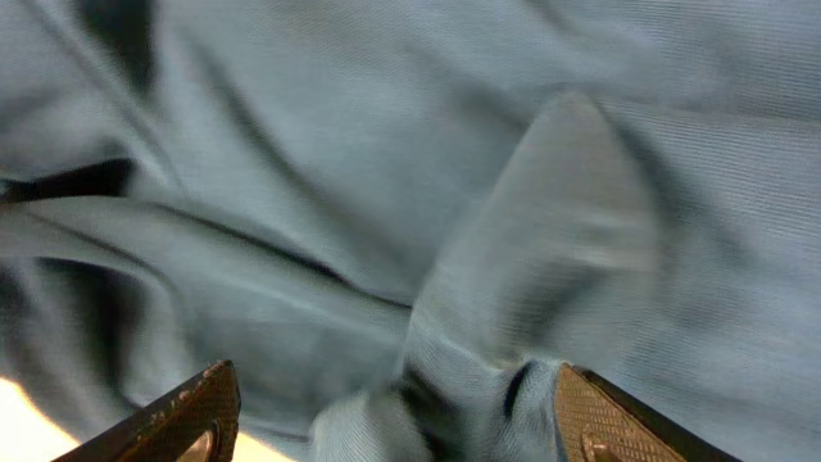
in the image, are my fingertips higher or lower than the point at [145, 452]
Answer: Higher
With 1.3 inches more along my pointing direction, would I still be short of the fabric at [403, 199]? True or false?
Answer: True
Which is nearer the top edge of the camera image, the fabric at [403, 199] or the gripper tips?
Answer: The fabric at [403, 199]
